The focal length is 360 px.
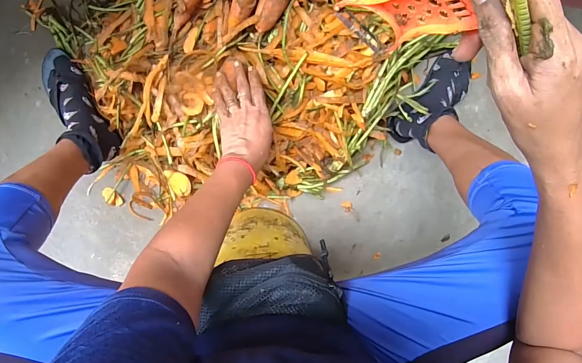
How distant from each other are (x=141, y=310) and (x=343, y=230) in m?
0.65

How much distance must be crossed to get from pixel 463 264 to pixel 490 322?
0.244 feet

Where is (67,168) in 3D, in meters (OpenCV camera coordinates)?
(-0.334, -0.029, 0.460)

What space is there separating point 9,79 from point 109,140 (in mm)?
321

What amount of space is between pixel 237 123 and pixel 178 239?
22.8 cm

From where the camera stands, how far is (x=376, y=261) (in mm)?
879

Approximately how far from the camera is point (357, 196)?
79.8cm

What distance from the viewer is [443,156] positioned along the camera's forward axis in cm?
54.0

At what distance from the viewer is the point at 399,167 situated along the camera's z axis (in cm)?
77.8

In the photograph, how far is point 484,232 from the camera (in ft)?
1.22

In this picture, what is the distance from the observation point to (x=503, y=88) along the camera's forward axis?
0.17 m

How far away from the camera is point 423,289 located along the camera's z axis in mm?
378

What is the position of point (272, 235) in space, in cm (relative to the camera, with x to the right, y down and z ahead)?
(-3.5, 10.3, 66.8)

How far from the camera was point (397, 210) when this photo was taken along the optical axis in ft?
2.71

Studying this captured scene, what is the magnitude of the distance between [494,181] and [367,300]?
222 mm

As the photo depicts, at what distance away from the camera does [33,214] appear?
13.53 inches

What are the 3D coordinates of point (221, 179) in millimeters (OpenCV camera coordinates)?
(-86, -3, 438)

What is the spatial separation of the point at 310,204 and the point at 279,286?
0.42 meters
